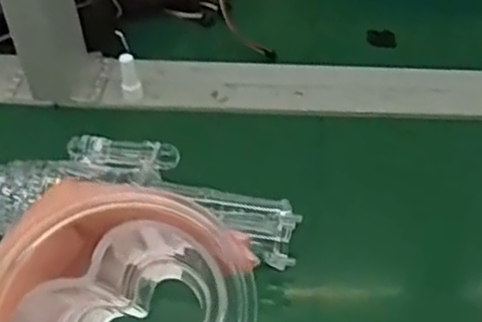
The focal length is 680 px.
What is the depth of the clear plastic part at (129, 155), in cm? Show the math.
Edge pixels: (66, 147), (180, 159)
Physical size ~ 9.9 cm
Size in pixels = sqrt((180 - 66)**2 + (159 - 147)**2) = 115 px
Depth = focal length * physical size / size in pixels = 680 * 9.9 / 115 = 58.5 cm
